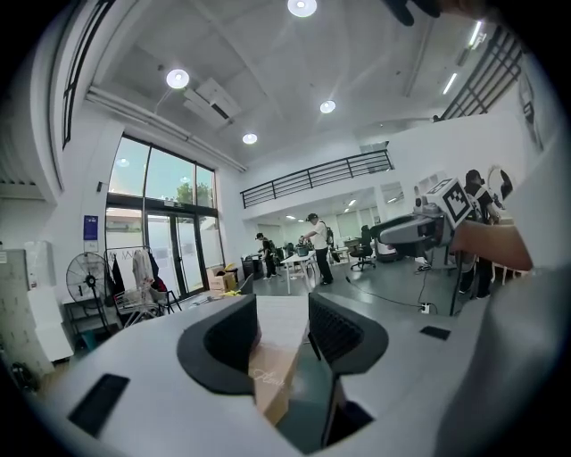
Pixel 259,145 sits five hundred eleven centimetres from the camera.
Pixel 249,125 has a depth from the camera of four hundred twelve centimetres.
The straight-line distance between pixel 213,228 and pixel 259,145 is three hundred eighty-eight centimetres.
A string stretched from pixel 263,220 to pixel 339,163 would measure four hundred seventeen centimetres.
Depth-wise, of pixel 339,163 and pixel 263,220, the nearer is pixel 339,163.
